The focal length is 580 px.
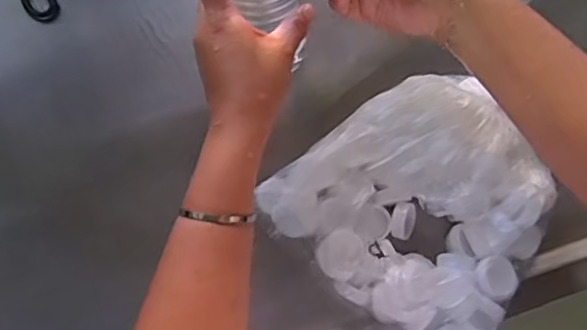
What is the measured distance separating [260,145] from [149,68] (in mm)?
194

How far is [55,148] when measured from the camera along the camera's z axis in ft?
1.707

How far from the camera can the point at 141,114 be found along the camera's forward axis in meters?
0.539

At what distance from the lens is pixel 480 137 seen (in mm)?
488

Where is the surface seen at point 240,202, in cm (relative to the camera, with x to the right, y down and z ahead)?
(-3.6, 2.5, 39.1)

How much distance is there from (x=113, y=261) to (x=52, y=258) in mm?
52

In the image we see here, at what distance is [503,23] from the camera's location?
0.398m

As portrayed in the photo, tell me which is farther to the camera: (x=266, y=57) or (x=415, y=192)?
(x=415, y=192)

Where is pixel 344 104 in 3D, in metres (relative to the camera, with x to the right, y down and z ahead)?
(0.048, -0.058, 0.559)

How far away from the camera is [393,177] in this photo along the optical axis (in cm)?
50.6

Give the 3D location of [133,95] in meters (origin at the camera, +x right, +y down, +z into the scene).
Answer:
(-0.151, -0.065, 0.538)

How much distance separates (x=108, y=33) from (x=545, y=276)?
17.78 inches

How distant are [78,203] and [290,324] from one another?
8.66 inches

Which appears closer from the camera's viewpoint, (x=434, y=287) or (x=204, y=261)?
(x=204, y=261)

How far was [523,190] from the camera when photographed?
48.0 cm

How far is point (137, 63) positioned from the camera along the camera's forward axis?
539 millimetres

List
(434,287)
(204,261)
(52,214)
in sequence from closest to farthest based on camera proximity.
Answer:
1. (204,261)
2. (434,287)
3. (52,214)

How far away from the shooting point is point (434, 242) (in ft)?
1.766

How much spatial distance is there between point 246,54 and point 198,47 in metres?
0.043

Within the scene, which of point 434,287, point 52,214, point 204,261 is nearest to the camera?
point 204,261

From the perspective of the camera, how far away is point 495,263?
0.487m

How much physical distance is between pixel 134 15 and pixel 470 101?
32.0 cm
